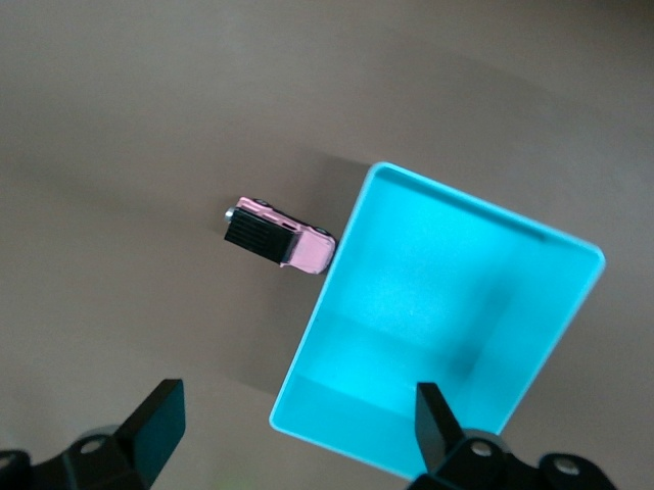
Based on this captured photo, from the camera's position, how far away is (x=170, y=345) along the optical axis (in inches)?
20.99

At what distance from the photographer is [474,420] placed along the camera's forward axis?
1.537ft

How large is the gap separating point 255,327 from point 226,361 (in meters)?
0.07

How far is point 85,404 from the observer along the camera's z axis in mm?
565

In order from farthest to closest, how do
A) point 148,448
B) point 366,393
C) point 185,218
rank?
point 366,393, point 185,218, point 148,448

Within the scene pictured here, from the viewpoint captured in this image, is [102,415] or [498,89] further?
[102,415]

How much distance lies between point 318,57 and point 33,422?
2.124 ft

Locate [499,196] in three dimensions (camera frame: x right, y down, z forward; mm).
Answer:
(197, -58, 457)

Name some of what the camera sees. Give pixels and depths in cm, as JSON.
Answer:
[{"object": "turquoise bin", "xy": [439, 296], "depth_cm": 48.8}, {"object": "pink jeep toy", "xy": [278, 238], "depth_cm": 44.2}]

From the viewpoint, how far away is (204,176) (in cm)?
47.6

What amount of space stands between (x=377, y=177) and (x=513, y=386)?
27.3 centimetres

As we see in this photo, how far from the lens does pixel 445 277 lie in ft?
1.58

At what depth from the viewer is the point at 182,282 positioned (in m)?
0.51

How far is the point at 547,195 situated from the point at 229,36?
40.3 centimetres

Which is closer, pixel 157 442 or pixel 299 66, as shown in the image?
pixel 157 442

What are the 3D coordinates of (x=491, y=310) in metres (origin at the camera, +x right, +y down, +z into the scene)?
(0.199, 0.079, 0.487)

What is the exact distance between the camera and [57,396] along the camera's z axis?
0.56 meters

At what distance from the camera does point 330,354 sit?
0.52 meters
